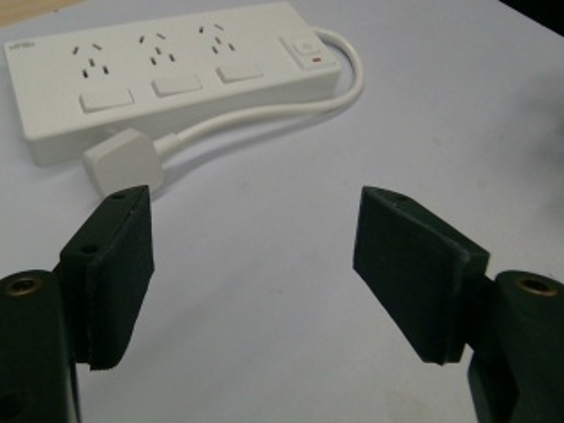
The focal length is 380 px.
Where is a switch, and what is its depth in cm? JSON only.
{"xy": [173, 85], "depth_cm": 23.7}
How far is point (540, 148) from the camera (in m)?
0.290
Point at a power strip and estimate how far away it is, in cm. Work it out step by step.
Position in the image: (152, 74)
Opposite edges: (17, 106), (316, 35)
Apparent size = √((316 − 17)² + (106 − 35)²) = 307 px
Real size ≈ 20.7 cm
Distance from the camera = focal length × real size / apparent size = 380 × 20.7 / 307 = 25.6 cm
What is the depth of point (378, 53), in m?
0.325
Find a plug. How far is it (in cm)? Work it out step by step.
Position in the image: (120, 161)
Opposite edges: (94, 183), (156, 152)
Apparent size = √((156 − 94)² + (183 − 152)²) = 69 px
Real size ≈ 3.6 cm
Distance from the camera = focal length × real size / apparent size = 380 × 3.6 / 69 = 19.8 cm
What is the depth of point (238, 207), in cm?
22.6
